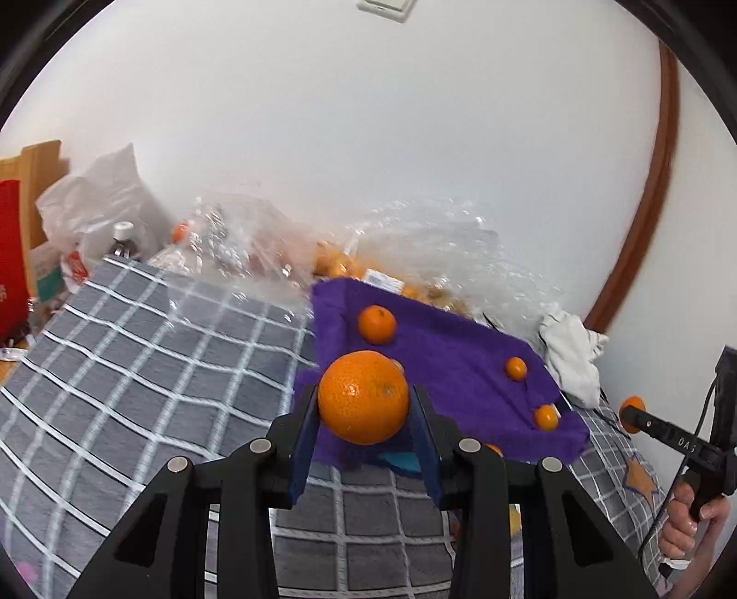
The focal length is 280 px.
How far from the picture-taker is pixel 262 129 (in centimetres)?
37.4

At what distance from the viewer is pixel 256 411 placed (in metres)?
0.19

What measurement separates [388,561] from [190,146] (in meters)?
0.61

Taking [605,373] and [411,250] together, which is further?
[605,373]

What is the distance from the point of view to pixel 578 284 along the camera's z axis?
0.58 metres

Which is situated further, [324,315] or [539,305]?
[539,305]

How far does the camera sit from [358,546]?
0.13 meters

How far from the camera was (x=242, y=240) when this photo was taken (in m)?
0.31

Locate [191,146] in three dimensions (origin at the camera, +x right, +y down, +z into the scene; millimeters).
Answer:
(-308, -309, 367)

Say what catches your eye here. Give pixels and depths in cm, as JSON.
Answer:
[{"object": "held orange", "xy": [364, 398], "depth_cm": 10.5}]

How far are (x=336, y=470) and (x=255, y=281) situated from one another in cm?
21.6

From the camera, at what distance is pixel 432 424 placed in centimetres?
8.9

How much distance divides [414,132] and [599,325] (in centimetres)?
69.6

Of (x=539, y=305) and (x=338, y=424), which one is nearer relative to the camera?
(x=338, y=424)

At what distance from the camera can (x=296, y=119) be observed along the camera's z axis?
1.221 feet

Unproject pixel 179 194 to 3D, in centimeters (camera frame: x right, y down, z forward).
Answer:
(-34.4, -23.3, 40.7)

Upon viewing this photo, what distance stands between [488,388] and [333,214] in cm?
36.4

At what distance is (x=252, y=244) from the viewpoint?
31.1cm
